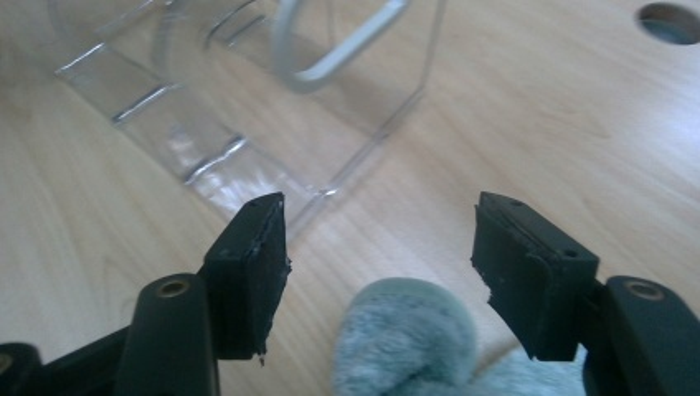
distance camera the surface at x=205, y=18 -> Around 29.9 cm.
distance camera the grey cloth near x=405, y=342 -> Around 12.3 cm.
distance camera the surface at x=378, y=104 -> Around 24.8 cm.
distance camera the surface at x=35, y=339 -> Around 18.5 cm.
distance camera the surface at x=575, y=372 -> Around 15.4 cm.
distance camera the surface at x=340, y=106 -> Around 24.9 cm.
